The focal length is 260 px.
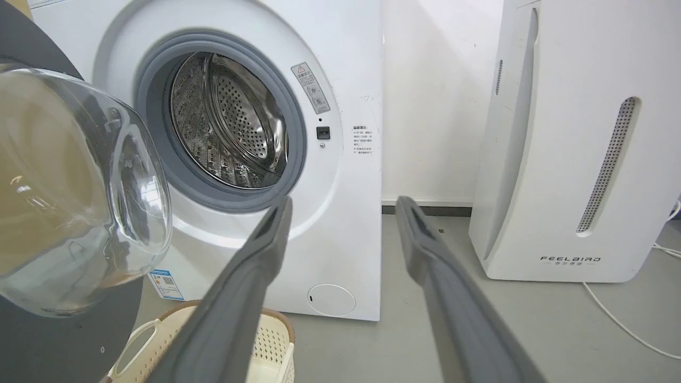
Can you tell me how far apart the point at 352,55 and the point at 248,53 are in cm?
16.6

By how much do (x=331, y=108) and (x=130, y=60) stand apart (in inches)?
14.52

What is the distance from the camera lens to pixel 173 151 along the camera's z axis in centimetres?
56.0

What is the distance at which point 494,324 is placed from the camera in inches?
2.42

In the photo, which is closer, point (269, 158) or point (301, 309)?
point (301, 309)

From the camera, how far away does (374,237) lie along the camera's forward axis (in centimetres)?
50.7

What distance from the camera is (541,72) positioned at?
1.565ft

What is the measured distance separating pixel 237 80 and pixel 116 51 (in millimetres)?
357

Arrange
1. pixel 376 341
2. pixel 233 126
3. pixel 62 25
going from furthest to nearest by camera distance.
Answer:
pixel 233 126
pixel 376 341
pixel 62 25

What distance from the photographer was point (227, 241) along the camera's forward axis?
1.917 feet

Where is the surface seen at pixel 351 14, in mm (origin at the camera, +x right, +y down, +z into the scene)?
(17, -234, 349)

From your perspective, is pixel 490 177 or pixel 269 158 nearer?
pixel 490 177

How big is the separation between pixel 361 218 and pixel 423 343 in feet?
1.15

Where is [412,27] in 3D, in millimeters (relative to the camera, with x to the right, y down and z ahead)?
(216, -480, 773)

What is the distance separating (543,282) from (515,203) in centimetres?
30.2

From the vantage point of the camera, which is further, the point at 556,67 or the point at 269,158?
the point at 269,158

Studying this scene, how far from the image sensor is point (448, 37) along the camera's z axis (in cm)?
76.9

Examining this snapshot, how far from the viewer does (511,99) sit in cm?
56.3

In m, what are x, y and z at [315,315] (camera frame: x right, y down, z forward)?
(-0.064, 0.332, 0.679)

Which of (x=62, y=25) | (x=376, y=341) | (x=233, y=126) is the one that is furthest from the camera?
(x=233, y=126)

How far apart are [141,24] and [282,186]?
0.35m

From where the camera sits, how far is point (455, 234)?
93.0 centimetres

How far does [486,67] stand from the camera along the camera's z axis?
0.79m
